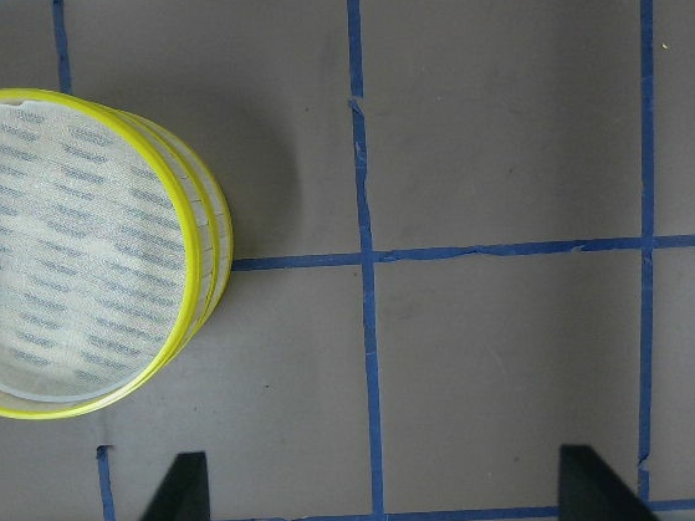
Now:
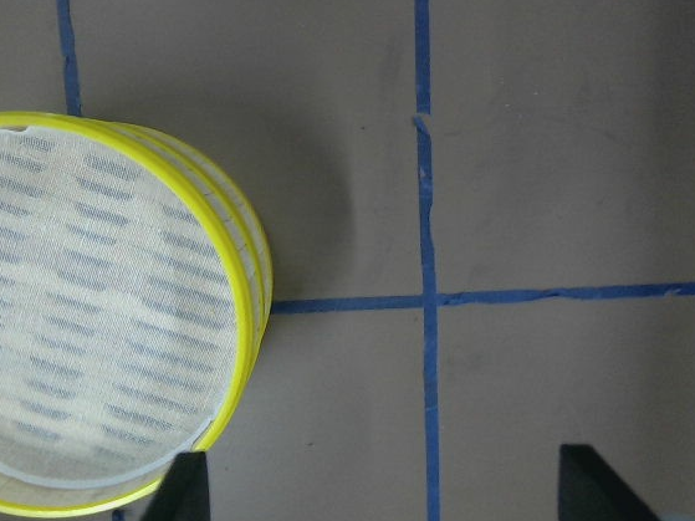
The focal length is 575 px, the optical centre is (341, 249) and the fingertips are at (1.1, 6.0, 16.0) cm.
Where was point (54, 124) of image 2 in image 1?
[44, 99]
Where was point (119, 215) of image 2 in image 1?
[97, 175]
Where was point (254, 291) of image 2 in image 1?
[204, 236]
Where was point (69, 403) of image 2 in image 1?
[55, 333]
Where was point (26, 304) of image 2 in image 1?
[22, 249]
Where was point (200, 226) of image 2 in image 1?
[160, 182]
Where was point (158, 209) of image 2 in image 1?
[127, 169]
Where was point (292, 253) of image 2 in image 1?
[250, 218]
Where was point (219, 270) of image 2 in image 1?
[176, 219]
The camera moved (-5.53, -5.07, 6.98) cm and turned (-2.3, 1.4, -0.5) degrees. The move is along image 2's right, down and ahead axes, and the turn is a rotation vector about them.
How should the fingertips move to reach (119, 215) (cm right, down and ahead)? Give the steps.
In image 1: (97, 175)
Lens distortion: small
Without the rotation = (97, 175) rotated by (2.3, -1.4, 0.5) degrees = (79, 148)
Disparity in y = 148 - 215 = -67 px
Pixels from centre = 148 - 249 = -101 px
Depth = (focal length * move down - pixels from centre * move ahead) / disparity = (575 * (-5.07) - (-101) * 6.98) / (-67) = (-2915.25 - (-704.98)) / (-67) = -2210.27 / (-67) = 33.0 cm
Right of the camera = (x - centre x) * depth / focal length = (119 - 341) * 33.0 / 575 = -12.7 cm
Down from the camera = (y - centre y) * depth / focal length = (215 - 249) * 33.0 / 575 = -2.0 cm
Offset = (right, down, depth) - fingertips = (-12.7, -2.0, 33.0) - (1.1, 6.0, 16.0) = (-13.8, -8.0, 17.0) cm
Between the fingers? no
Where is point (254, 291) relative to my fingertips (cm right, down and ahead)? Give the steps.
In image 1: (204, 236)
Lens distortion: small
Without the rotation = (204, 236) rotated by (2.3, -1.4, 0.5) degrees = (189, 211)
Disparity in y = 211 - 291 = -80 px
Pixels from centre = 211 - 249 = -38 px
Depth = (focal length * move down - pixels from centre * move ahead) / disparity = (575 * (-5.07) - (-38) * 6.98) / (-80) = (-2915.25 - (-265.24)) / (-80) = -2650.01 / (-80) = 33.1 cm
Right of the camera = (x - centre x) * depth / focal length = (254 - 341) * 33.1 / 575 = -5.0 cm
Down from the camera = (y - centre y) * depth / focal length = (291 - 249) * 33.1 / 575 = 2.4 cm
Offset = (right, down, depth) - fingertips = (-5.0, 2.4, 33.1) - (1.1, 6.0, 16.0) = (-6.1, -3.6, 17.1) cm
Between the fingers? no
